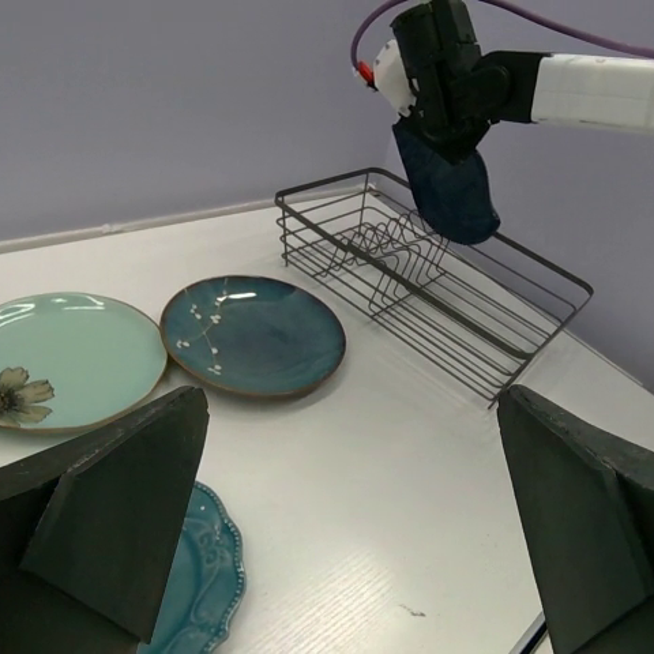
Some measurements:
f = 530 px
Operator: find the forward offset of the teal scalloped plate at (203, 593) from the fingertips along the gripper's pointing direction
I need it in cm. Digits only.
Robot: 1.9
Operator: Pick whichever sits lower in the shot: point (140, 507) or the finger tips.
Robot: point (140, 507)
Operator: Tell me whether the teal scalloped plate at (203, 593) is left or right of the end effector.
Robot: left
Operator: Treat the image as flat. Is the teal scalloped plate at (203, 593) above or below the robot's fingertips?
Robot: below
